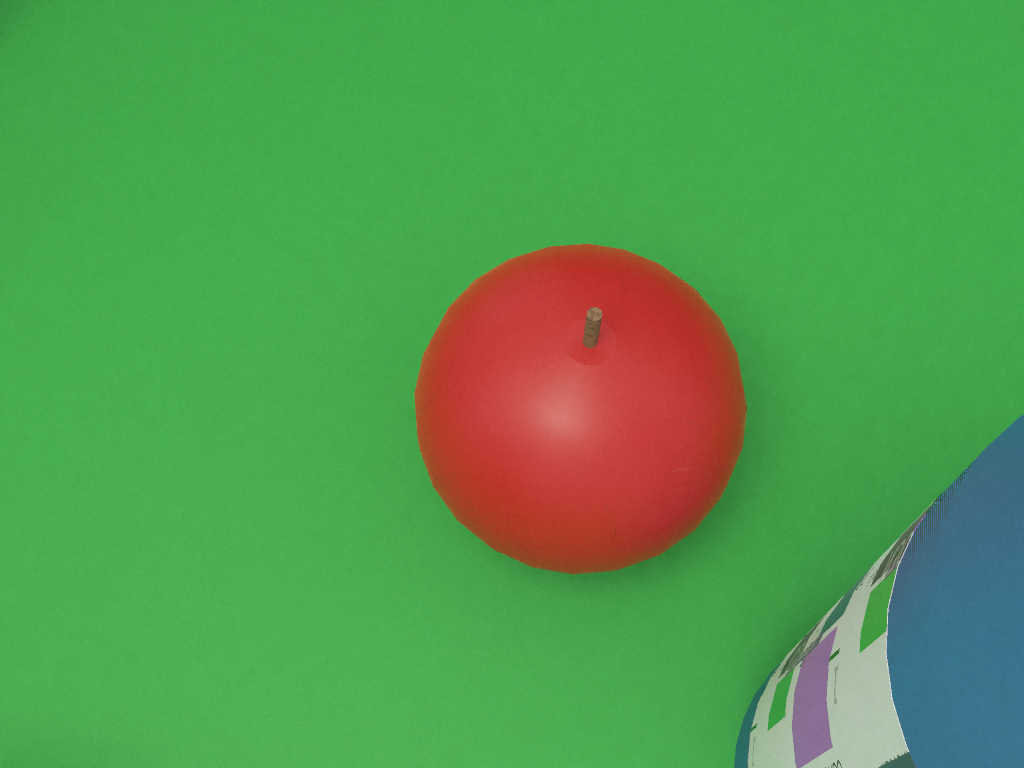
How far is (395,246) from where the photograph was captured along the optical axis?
289mm

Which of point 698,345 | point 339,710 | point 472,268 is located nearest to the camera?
point 698,345

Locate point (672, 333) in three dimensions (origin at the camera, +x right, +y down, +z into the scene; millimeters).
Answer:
(27, -9, 221)

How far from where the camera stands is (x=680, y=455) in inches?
8.57

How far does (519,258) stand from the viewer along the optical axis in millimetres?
235

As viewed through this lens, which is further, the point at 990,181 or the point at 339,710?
the point at 990,181

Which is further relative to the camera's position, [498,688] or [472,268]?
[472,268]

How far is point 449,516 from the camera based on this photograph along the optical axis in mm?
263

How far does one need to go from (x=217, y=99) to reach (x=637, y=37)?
0.102 m

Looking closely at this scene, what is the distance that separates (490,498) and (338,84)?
0.426 ft

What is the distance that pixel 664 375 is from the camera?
0.217 meters

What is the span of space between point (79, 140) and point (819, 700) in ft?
0.693

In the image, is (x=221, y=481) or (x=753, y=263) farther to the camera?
(x=753, y=263)

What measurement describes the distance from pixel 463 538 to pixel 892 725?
12.5 centimetres

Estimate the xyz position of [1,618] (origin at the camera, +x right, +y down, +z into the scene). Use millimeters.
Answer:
(-100, 46, 253)

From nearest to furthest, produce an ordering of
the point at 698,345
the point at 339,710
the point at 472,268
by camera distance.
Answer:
the point at 698,345, the point at 339,710, the point at 472,268

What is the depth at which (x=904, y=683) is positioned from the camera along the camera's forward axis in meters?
0.143

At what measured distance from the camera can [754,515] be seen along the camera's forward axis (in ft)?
0.868

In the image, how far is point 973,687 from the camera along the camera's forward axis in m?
0.128

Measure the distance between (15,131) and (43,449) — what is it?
0.081 metres

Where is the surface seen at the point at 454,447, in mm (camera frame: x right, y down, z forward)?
(-10, 11, 223)

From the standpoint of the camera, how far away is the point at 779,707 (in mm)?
208
